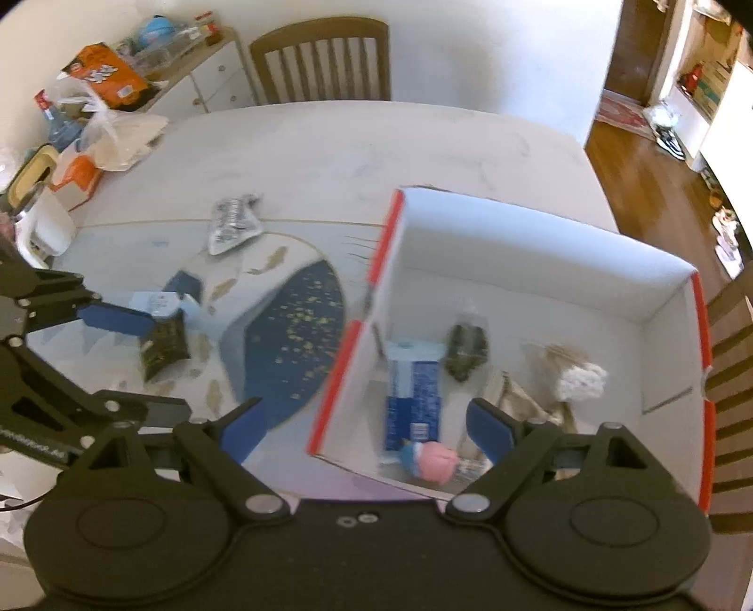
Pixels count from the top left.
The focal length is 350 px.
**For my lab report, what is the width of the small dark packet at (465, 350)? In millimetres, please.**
32 millimetres

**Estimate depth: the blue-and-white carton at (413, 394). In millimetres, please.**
253 millimetres

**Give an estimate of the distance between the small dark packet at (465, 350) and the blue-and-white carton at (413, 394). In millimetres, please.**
51 millimetres

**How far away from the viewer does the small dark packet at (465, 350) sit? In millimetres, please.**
258 millimetres

